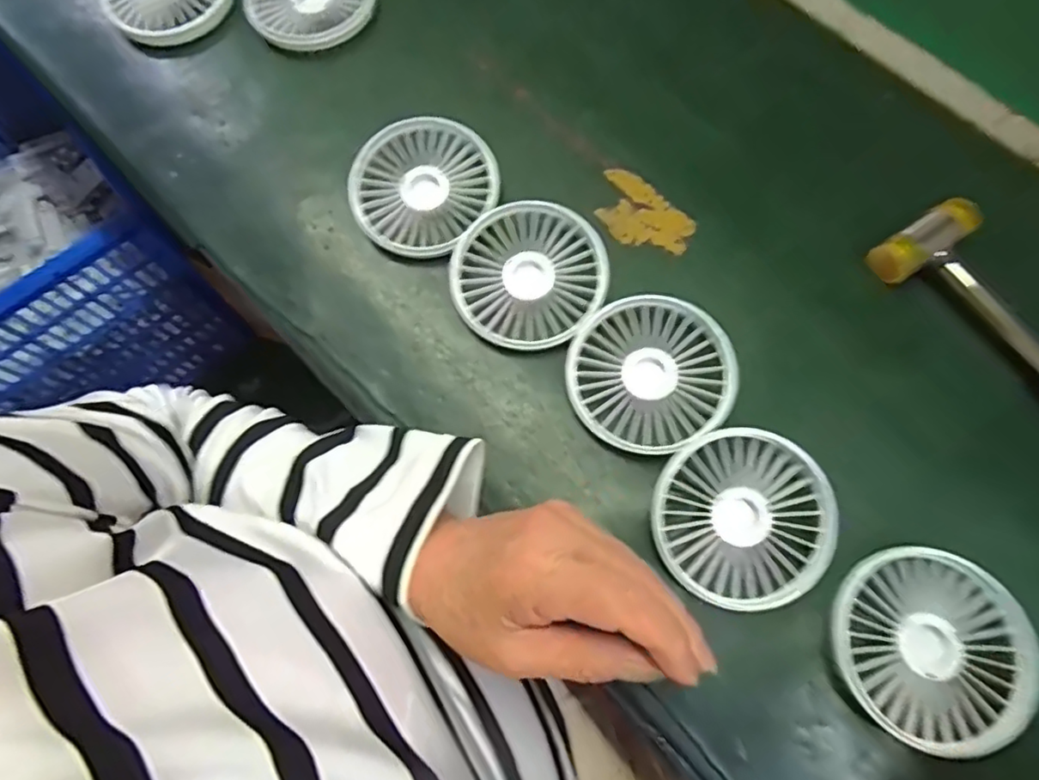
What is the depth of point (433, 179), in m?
0.361
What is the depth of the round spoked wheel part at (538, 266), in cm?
35.3
